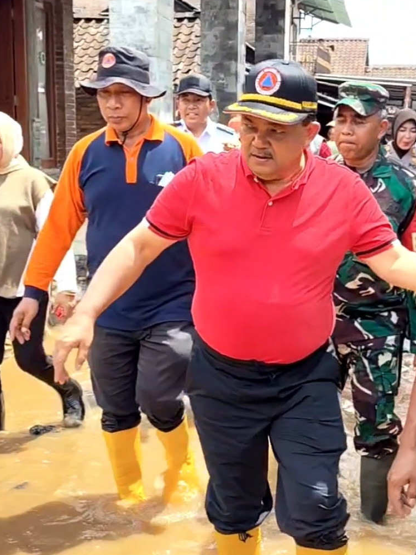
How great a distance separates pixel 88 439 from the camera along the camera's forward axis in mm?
5596

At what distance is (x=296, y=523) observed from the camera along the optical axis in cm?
283

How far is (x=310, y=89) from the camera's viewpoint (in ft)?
9.52

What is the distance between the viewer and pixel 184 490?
15.1ft

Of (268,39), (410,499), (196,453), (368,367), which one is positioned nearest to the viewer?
(410,499)

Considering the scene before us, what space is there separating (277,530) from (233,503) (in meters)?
1.25

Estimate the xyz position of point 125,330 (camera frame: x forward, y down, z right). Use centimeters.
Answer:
(425, 25, -38)

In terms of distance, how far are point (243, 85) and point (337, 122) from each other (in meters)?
1.16

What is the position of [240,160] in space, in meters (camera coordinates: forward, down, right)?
(2.97, -0.38, 0.11)

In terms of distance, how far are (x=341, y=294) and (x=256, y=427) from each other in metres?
1.29

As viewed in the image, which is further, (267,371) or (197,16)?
(197,16)

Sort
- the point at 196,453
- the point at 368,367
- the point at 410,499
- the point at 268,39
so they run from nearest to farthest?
the point at 410,499 < the point at 368,367 < the point at 196,453 < the point at 268,39

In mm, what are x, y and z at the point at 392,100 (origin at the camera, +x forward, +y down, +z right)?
(20002, -3871, 4040)

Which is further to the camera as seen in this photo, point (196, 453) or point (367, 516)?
point (196, 453)

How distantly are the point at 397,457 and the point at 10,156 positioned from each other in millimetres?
3454

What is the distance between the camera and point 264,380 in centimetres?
292

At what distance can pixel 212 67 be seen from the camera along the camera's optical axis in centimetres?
1479

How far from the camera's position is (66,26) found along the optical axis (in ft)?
50.3

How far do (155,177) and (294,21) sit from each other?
23.2m

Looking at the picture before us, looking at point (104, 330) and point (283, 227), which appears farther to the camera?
point (104, 330)

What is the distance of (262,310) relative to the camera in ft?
9.32

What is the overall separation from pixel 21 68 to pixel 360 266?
1131 centimetres

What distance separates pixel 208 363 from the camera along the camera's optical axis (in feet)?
9.91
